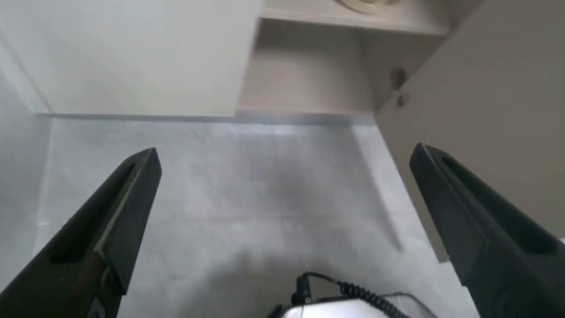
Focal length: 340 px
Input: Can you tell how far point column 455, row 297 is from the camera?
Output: 35.2 inches
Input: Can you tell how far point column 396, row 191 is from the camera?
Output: 38.4 inches
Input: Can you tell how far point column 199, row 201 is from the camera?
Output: 32.1 inches
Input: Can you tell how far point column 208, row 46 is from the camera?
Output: 23.3 inches
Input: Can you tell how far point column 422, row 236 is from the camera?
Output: 36.9 inches
